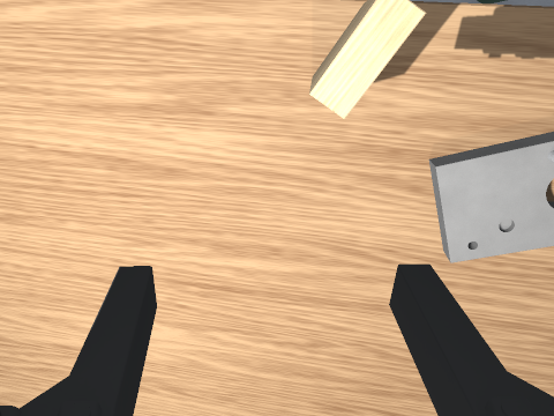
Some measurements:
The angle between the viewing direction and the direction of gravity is 21 deg.
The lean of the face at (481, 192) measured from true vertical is 90 deg.
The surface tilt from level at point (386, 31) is 0 deg.
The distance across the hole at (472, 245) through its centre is 1 centimetre.
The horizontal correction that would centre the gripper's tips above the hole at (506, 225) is 23 centimetres.
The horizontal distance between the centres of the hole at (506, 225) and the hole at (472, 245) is 4 centimetres.
